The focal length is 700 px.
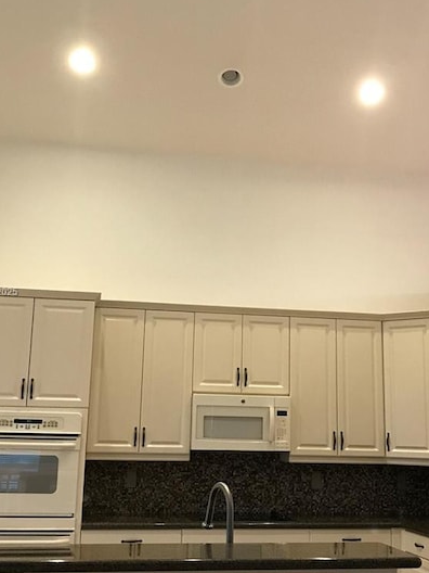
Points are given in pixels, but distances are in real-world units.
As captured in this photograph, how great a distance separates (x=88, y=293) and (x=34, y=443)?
99cm

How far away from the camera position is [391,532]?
473cm

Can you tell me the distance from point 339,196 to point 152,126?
1.60m

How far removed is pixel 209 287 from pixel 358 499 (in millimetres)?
1934

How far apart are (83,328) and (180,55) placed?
1.80m

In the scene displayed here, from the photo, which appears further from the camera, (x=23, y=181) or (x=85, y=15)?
(x=23, y=181)

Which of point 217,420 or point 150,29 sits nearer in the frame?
point 150,29

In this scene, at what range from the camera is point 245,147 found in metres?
5.19

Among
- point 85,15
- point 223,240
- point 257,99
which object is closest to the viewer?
point 85,15

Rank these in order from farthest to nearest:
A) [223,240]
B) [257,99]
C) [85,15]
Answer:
[223,240], [257,99], [85,15]

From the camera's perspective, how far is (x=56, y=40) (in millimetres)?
3965

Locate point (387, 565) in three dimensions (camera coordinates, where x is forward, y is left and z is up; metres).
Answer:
(2.29, -0.57, -0.92)

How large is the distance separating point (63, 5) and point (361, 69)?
5.78 feet

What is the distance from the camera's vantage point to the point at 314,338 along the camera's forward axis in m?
5.02

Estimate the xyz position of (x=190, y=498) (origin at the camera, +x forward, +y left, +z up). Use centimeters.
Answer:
(496, 17, -151)

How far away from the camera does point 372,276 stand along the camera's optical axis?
5443mm

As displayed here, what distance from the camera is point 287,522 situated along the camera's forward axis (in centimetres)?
465

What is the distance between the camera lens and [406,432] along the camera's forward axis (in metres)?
4.89

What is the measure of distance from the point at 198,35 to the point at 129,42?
404mm

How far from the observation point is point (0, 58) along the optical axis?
13.5 feet

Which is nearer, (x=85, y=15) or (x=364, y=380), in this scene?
(x=85, y=15)

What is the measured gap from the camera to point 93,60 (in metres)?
4.13

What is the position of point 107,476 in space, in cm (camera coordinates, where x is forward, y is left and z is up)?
(490, 75, -134)
